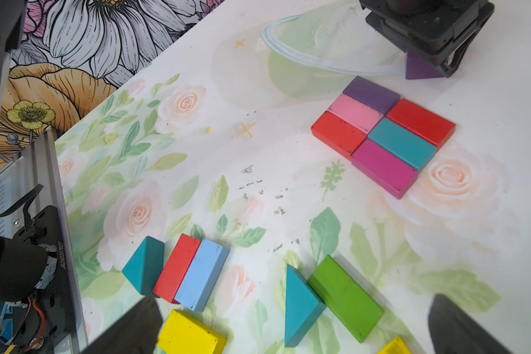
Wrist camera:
Prompt: Please give distance of the green block at (347, 299) from the blue triangle at (141, 270).
1) 5 inches
2) 8 inches
Response: 2) 8 inches

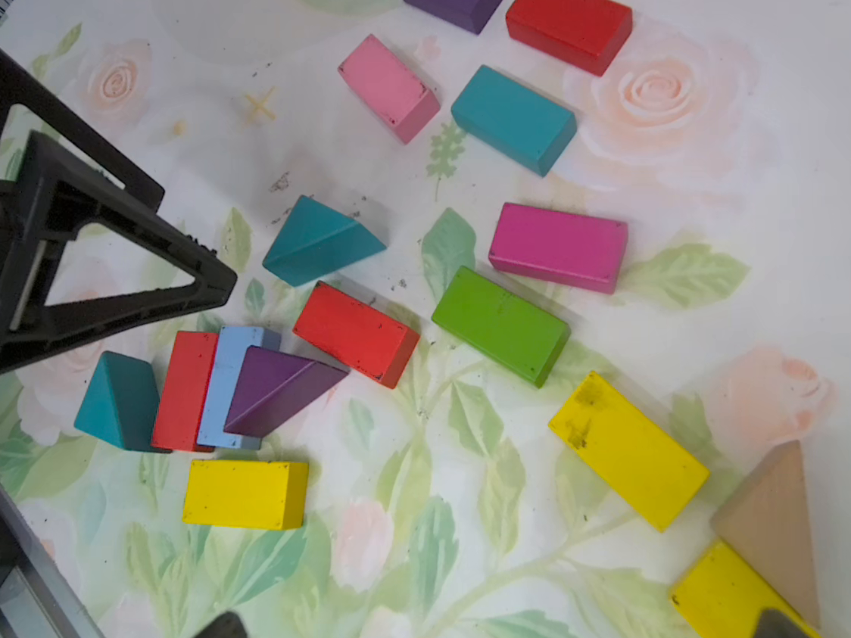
Prompt: Please give distance of the red block at (563, 21) from the light blue block at (507, 116).
1) 2 inches
2) 1 inch
Response: 1) 2 inches

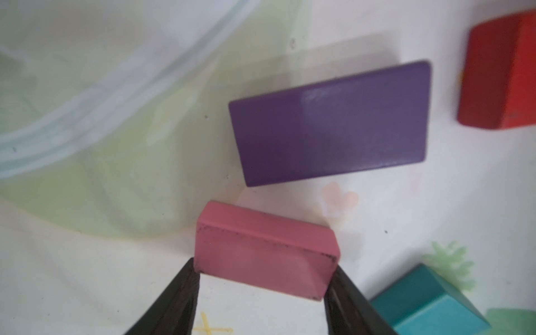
Prompt: Please give distance of the pink block at (255, 248) from the teal block at (423, 306).
Response: 3 inches

